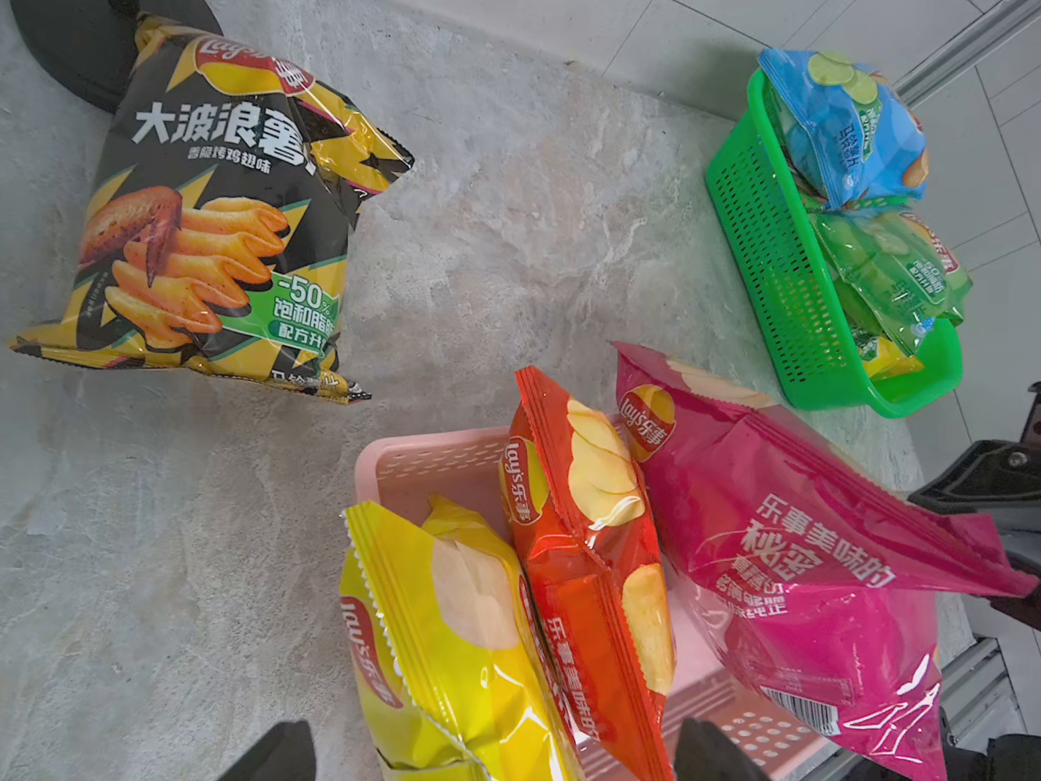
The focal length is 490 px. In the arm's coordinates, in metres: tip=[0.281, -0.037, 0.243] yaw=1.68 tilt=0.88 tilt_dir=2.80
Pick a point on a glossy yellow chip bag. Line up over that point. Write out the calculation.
Glossy yellow chip bag: at (446, 684)
Going straight down, the gripper lands at: (398, 695)
Offset right in the picture ≈ 0.011 m
Offset up in the picture ≈ 0.003 m
Picture right, in the arm's axes = (cos(yaw), sin(yaw)) = (cos(1.68), sin(1.68)) = (-0.109, 0.994)
Picture up, in the arm's axes = (-sin(yaw), cos(yaw)) = (-0.994, -0.109)
Move = offset right × picture right + offset up × picture up = 0.011 × (-0.109, 0.994) + 0.003 × (-0.994, -0.109) = (-0.004, 0.011) m
Goal = tip + move = (0.281, -0.037) + (-0.004, 0.011) = (0.277, -0.026) m
Length of the move = √((-0.004)² + 0.011²) = 0.012 m
Lined up before the move (within 0.02 m)? 0.012 < 0.02, so yes
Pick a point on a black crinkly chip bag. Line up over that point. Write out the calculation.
Black crinkly chip bag: at (212, 227)
Going straight down, the gripper lands at: (398, 695)
Offset right in the picture ≈ -0.080 m
Offset up in the picture ≈ 0.193 m
Picture right, in the arm's axes = (cos(yaw), sin(yaw)) = (cos(1.68), sin(1.68)) = (-0.109, 0.994)
Picture up, in the arm's axes = (-sin(yaw), cos(yaw)) = (-0.994, -0.109)
Move = offset right × picture right + offset up × picture up = -0.080 × (-0.109, 0.994) + 0.193 × (-0.994, -0.109) = (-0.183, -0.101) m
Goal = tip + move = (0.281, -0.037) + (-0.183, -0.101) = (0.098, -0.138) m
Length of the move = √((-0.183)² + (-0.101)²) = 0.209 m
Lined up before the move (within 0.02 m)? 0.209 ≥ 0.02, so no
